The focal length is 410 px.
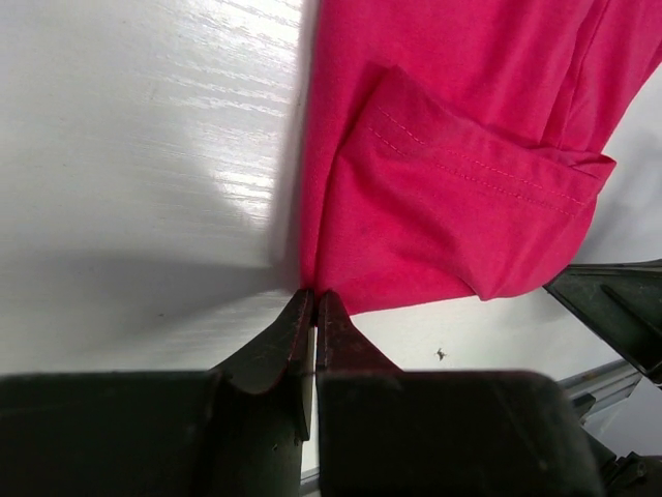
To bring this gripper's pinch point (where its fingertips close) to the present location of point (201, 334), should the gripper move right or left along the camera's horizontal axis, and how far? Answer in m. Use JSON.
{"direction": "left", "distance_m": 0.042}

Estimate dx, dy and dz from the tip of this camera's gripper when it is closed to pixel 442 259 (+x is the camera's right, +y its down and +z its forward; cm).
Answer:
(5.3, -1.4, 2.8)

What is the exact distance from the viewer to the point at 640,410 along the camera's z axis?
642 mm

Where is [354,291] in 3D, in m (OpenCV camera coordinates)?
(0.008, 0.015, 0.165)

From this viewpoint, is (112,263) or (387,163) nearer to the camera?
(112,263)

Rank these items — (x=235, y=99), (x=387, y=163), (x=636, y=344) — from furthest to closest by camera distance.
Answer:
(x=636, y=344) > (x=387, y=163) > (x=235, y=99)

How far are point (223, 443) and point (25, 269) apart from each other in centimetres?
9.2

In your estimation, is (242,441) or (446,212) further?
(446,212)

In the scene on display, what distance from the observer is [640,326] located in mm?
243

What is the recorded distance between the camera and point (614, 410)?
25.90 inches

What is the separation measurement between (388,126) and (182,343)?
0.104 metres

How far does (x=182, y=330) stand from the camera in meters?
0.140

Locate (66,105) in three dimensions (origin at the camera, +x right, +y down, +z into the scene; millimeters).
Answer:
(-63, -35, 94)

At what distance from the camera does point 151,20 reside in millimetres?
95

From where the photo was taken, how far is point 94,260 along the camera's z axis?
0.114 metres

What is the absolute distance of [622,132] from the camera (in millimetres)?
245

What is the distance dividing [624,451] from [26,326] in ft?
2.733

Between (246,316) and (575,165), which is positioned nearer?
(246,316)

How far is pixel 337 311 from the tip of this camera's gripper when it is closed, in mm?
31

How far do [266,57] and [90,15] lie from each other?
0.043 meters

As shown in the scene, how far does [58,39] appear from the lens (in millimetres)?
88

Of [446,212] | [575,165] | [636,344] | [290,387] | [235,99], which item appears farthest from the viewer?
[636,344]

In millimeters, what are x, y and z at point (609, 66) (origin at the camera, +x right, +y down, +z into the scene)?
(130, -88, 189)

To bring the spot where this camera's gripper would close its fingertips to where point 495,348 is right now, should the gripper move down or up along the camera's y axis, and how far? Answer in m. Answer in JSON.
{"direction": "down", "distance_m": 0.052}

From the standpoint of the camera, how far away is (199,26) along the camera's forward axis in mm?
101

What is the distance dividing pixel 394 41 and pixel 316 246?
0.073 metres

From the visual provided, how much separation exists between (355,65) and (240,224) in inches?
2.43
